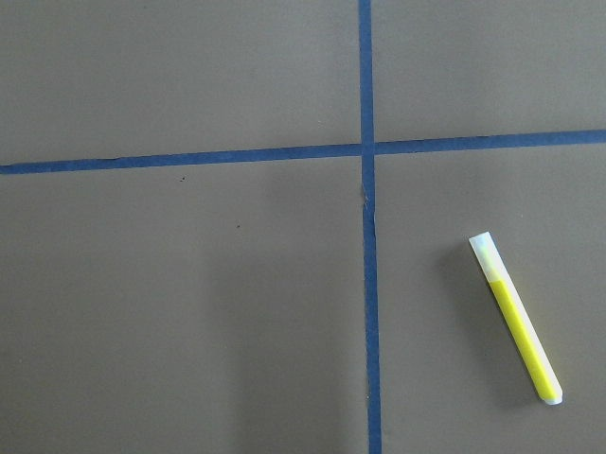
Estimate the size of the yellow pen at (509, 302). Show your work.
Actual span ≈ 13.3 cm
Endpoints: (479, 235), (555, 404)
Span in the image = √((555 − 479)² + (404 − 235)²) = 185 px
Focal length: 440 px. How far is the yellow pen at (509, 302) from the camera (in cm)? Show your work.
Depth = focal length × actual span / span in the image = 440 × 13.3 / 185 = 31.6 cm
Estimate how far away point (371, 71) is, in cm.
35.8
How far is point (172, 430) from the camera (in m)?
0.368
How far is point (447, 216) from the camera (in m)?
0.343
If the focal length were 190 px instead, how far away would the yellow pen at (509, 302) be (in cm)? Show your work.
Depth = focal length × actual span / span in the image = 190 × 13.3 / 185 = 13.7 cm
